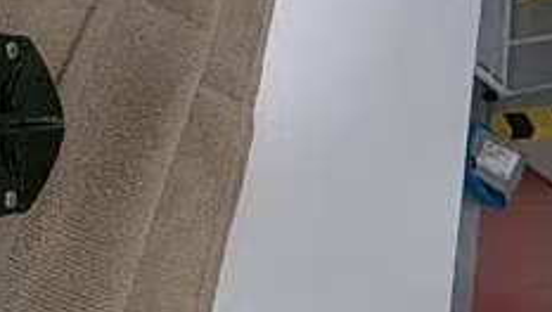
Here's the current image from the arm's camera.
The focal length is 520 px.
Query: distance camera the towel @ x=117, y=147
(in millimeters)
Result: Looks like 216 mm.
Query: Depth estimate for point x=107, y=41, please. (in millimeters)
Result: About 216 mm.
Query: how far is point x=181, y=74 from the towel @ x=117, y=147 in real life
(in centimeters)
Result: The distance is about 4.6 cm.
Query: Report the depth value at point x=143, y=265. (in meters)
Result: Somewhere near 0.229 m.
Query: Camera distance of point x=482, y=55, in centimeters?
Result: The depth is 206.4 cm.
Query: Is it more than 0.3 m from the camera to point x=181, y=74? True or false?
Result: false
